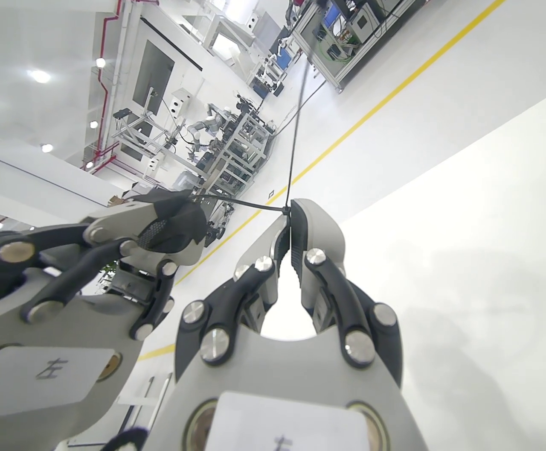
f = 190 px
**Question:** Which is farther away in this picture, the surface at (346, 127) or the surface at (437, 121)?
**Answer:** surface at (346, 127)

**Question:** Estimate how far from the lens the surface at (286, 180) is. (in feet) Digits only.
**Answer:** 8.5

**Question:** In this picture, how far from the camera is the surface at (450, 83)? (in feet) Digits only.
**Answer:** 4.0

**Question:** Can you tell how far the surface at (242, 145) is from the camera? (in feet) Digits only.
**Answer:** 13.5

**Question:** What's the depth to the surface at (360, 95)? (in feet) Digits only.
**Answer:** 7.0

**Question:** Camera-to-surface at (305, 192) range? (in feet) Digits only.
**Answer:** 6.6

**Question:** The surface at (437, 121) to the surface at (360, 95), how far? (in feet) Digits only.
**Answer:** 4.1

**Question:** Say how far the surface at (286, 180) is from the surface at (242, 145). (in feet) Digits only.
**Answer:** 6.8

